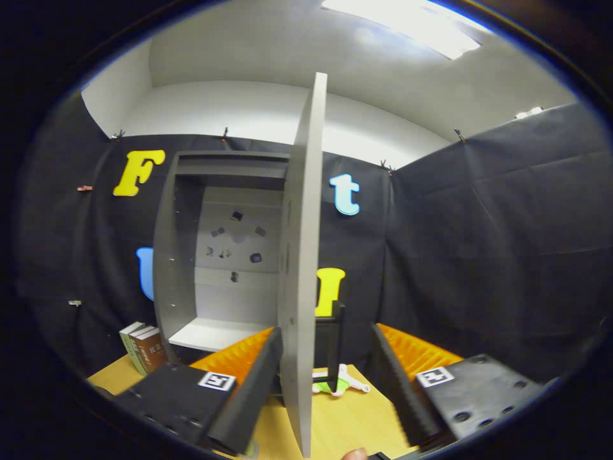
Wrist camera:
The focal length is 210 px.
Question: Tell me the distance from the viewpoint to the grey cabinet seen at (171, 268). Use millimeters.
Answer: 523 millimeters from the camera.

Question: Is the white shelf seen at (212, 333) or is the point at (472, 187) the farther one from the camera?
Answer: The point at (472, 187) is further.

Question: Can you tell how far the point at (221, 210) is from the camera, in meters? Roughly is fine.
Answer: Estimated at 0.79 meters.

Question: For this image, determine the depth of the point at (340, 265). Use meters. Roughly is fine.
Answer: The depth is 1.26 meters.

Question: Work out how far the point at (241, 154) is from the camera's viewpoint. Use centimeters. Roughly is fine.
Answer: The depth is 54 centimeters.

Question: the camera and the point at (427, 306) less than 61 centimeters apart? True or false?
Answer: False

